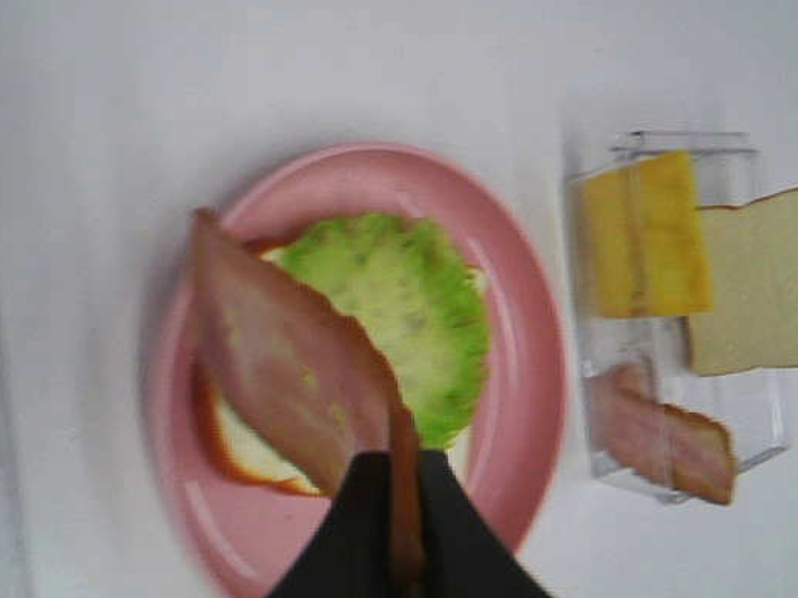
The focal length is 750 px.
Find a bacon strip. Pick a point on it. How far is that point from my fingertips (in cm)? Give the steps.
Where the fingertips would meet: at (391, 505), depth: about 12.1 cm
Bacon strip: at (679, 448), depth: about 38.1 cm
Forward = object depth - fingertip depth = 38.1 - 12.1 = 26.0 cm
Right of the fingertips: about 14.4 cm
Down from the fingertips: about 3.9 cm
Straight-line distance = sqrt(forward^2 + right^2 + down^2) = sqrt(26.0^2 + 14.4^2 + 3.9^2) = 30.0 cm
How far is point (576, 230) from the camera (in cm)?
43.7
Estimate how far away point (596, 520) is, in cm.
44.3
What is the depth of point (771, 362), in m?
0.454
